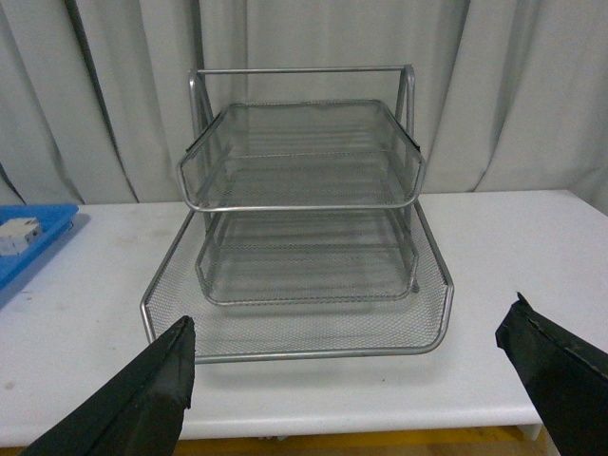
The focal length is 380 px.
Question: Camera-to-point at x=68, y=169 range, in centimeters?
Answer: 71.6 centimetres

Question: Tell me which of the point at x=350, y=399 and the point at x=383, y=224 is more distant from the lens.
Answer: The point at x=383, y=224

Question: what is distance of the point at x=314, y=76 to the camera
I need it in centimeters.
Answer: 64.3 centimetres

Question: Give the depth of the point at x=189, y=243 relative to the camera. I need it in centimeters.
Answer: 46.0 centimetres

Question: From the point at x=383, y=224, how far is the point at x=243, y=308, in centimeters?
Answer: 30.5 centimetres

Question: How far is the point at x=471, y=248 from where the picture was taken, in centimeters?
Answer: 61.1 centimetres

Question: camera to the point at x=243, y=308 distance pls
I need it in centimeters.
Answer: 49.6 centimetres

